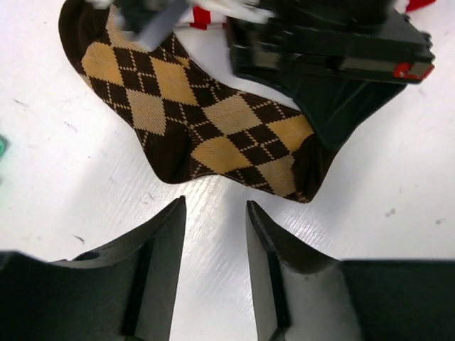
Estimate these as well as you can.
Prompt: quick check: the brown argyle sock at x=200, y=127 left or right of the tool tip
Response: left

Prompt: Estimate how much forward motion is left before the fingertips come level with the brown argyle sock. Give it in millimetres. Digits only.
Response: 107

